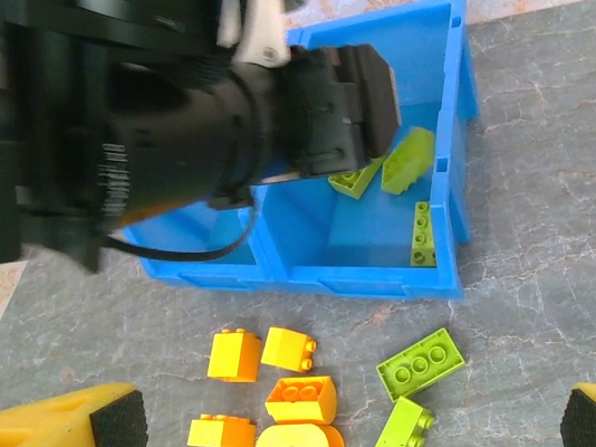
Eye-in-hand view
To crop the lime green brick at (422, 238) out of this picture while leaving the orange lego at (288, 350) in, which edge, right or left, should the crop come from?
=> right
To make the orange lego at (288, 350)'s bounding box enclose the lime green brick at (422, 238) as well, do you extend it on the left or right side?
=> right
